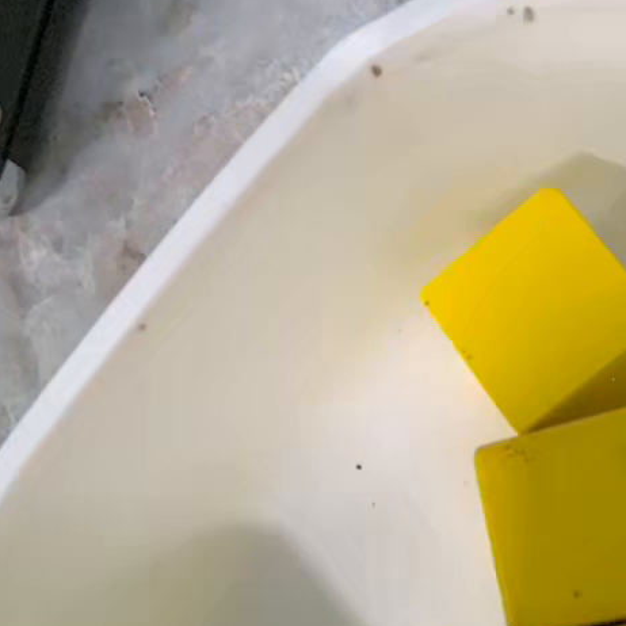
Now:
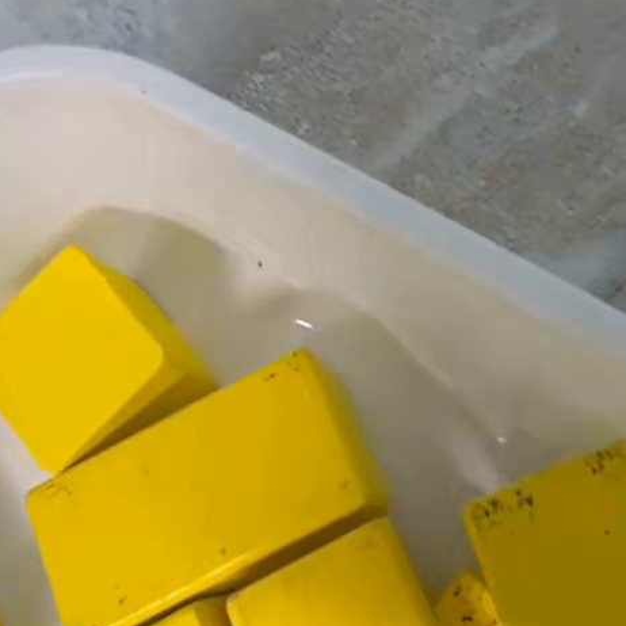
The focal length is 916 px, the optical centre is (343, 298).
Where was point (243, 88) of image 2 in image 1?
out of view
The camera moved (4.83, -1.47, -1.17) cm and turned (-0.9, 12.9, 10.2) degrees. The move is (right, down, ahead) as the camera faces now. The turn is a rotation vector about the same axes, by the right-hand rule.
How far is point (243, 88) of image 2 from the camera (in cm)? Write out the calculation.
In image 1: out of view, so can't triangulate
Depth by eye ≈ 20.9 cm
